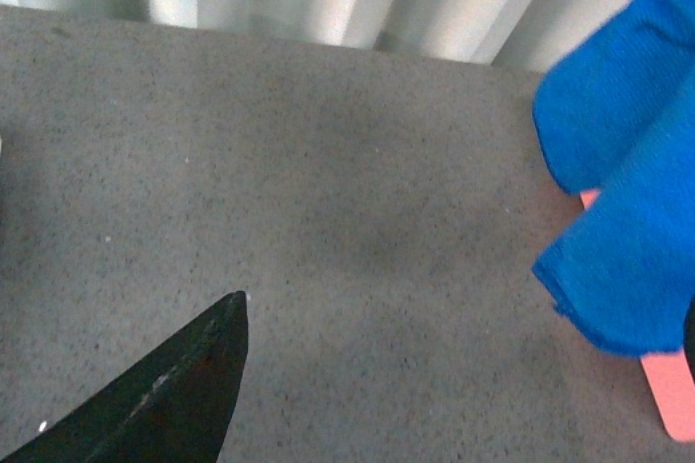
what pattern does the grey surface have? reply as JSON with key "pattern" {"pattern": "light speckles"}
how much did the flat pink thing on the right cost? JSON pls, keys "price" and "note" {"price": null, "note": "can't tell the price from a photo"}
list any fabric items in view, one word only Cloth
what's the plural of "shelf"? It's "shelves"
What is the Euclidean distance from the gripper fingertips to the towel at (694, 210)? 0.14 metres.
